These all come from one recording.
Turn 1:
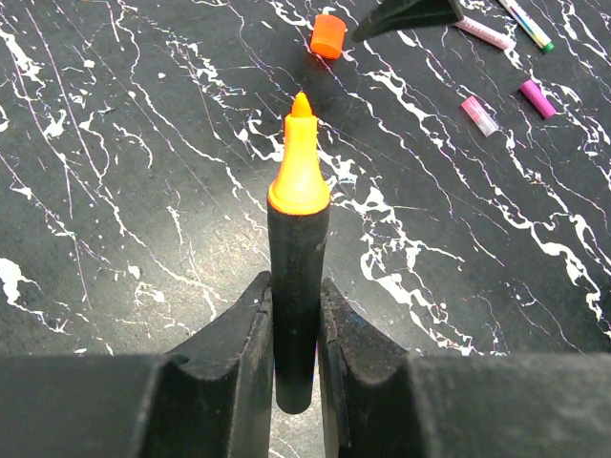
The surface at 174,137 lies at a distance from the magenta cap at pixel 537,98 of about 0.345 metres.
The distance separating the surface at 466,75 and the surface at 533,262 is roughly 0.186 metres.
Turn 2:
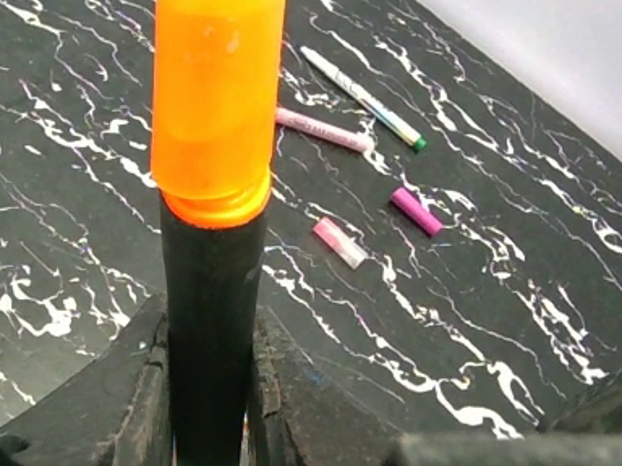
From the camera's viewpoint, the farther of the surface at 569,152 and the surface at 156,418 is the surface at 569,152.
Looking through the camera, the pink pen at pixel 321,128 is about 0.529 metres away.
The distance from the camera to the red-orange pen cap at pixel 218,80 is 0.085 metres.
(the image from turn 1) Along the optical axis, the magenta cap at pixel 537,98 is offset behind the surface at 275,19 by 0.055 metres.
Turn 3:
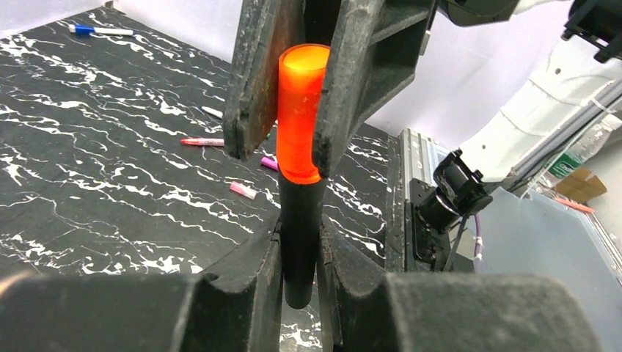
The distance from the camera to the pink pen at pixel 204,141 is 0.505 metres.
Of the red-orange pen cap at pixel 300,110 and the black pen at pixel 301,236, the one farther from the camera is the black pen.
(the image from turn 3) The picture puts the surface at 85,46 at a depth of 0.575 metres.
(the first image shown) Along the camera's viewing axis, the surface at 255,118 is 0.315 metres out.
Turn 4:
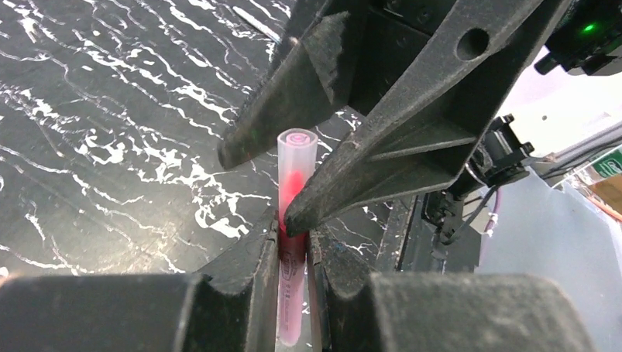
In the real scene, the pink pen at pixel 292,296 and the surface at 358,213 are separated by 0.314 metres, point to point.
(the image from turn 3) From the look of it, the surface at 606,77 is 0.345 metres from the camera.
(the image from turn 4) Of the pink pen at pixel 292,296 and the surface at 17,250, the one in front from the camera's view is the pink pen at pixel 292,296.
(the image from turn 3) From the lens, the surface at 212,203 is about 0.437 metres away.
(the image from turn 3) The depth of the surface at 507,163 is 0.440 metres.
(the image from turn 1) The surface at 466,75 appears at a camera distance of 0.396 metres.
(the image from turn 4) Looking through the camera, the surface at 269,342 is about 0.090 metres away.
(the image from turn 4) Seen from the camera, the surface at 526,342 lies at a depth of 0.031 metres.
